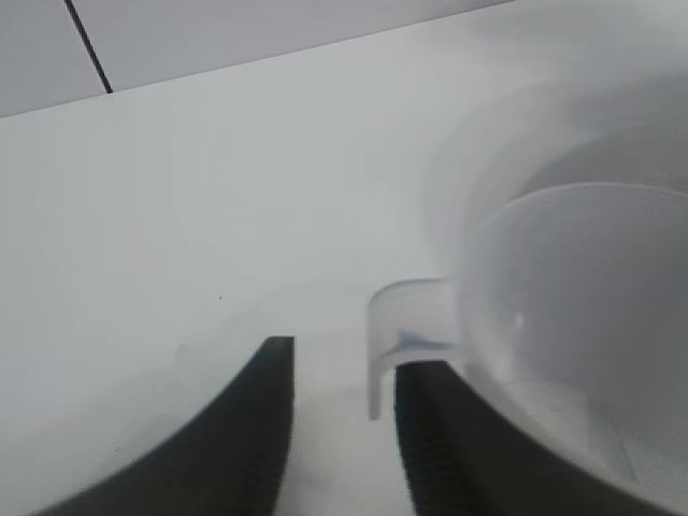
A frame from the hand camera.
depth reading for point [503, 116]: 290 mm.
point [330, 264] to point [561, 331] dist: 91 mm.
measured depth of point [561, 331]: 205 mm.
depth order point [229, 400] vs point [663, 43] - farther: Point [663, 43].
